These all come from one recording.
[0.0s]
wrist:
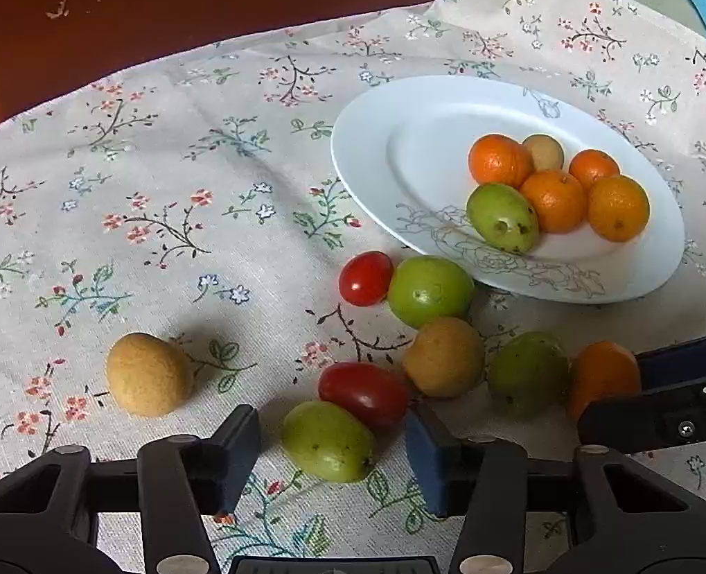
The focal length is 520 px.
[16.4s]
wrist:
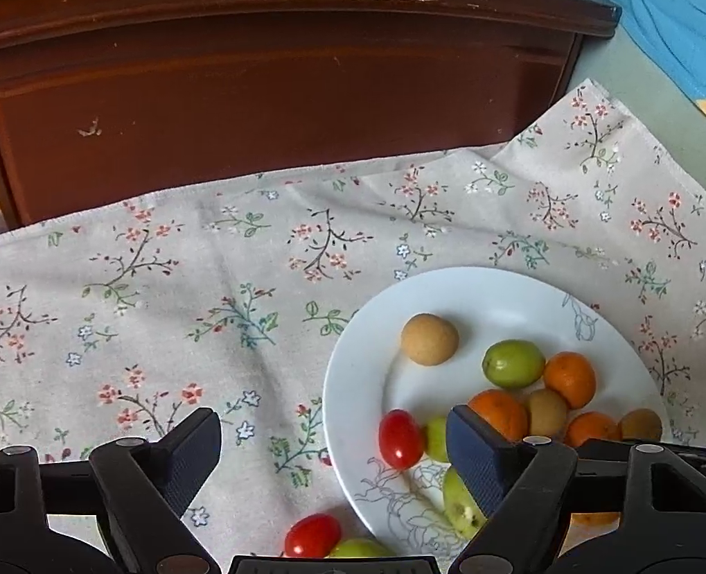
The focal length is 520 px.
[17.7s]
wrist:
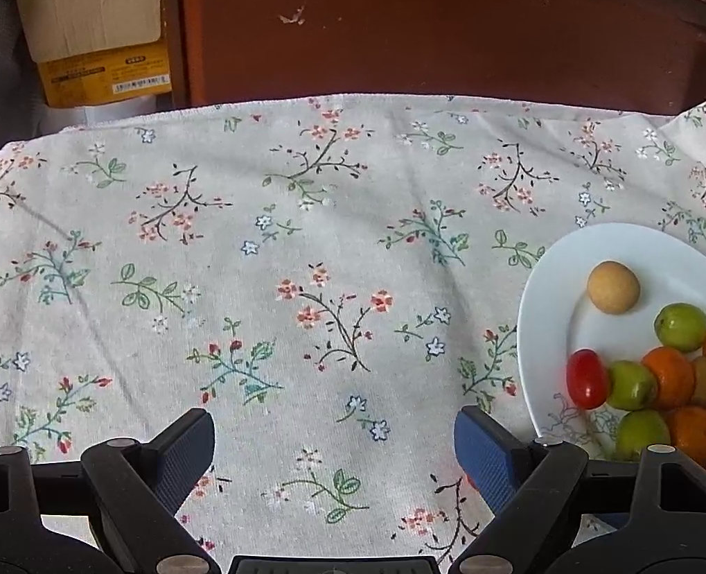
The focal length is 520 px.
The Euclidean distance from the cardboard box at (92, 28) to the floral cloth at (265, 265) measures 28.3 cm.
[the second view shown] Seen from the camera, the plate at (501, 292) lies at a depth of 32.1 cm.
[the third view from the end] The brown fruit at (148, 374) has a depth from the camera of 15.4 cm.
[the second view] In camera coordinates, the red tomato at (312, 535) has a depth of 20.2 cm.
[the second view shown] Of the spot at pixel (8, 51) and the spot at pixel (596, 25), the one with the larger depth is the spot at pixel (596, 25).
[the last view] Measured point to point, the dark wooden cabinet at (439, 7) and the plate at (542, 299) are 18.2 cm apart.
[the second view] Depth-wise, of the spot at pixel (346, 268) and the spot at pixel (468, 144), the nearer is the spot at pixel (346, 268).
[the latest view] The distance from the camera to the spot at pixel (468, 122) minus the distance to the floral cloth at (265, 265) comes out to 7.0 cm.
